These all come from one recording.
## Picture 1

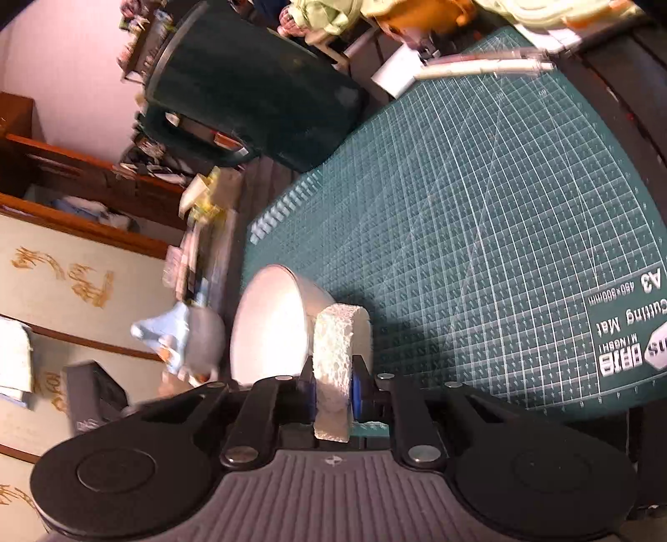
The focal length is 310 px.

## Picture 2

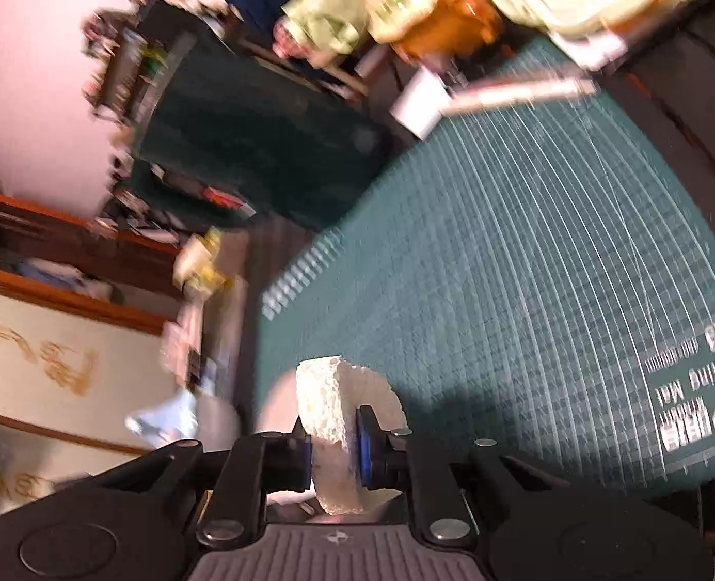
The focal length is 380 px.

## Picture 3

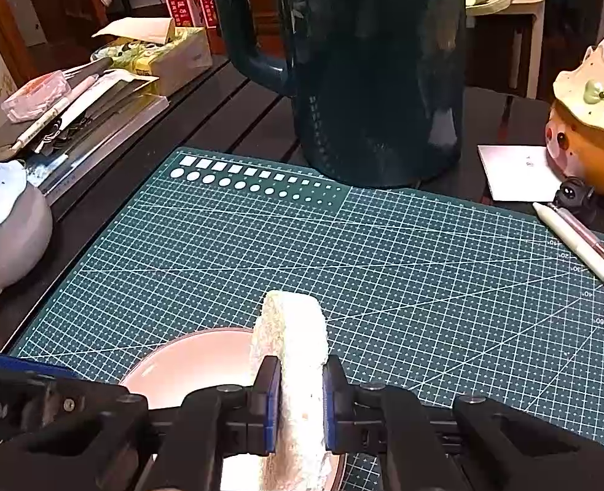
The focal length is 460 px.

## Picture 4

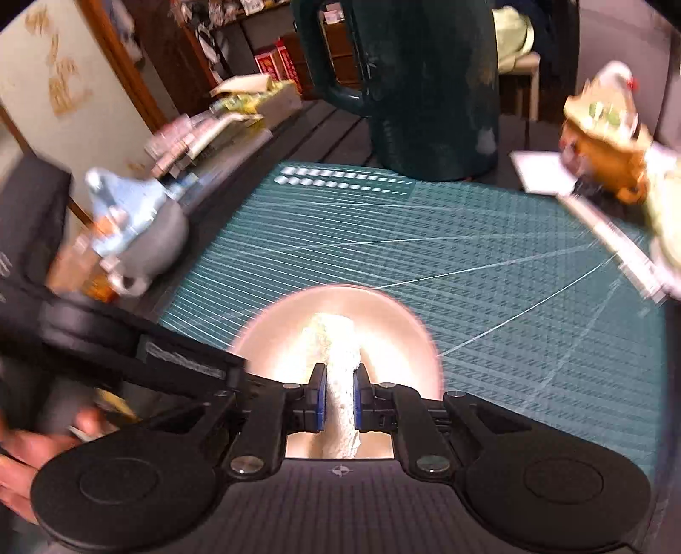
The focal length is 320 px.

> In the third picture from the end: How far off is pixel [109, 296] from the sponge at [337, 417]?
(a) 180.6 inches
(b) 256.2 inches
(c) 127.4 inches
(c) 127.4 inches
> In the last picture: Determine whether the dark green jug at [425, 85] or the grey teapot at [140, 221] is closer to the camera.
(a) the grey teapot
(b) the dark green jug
(b) the dark green jug
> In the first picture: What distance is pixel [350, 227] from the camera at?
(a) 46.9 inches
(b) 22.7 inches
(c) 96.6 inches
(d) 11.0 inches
(d) 11.0 inches
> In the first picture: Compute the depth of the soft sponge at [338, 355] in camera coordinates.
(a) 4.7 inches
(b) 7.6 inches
(a) 4.7 inches
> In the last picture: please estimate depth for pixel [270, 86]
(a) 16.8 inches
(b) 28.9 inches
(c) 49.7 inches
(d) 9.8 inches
(a) 16.8 inches
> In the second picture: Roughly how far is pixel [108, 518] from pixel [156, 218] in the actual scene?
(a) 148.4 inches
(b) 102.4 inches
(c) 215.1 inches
(b) 102.4 inches
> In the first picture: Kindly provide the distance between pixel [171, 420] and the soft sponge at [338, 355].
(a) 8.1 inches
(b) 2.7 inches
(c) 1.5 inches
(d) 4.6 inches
(b) 2.7 inches
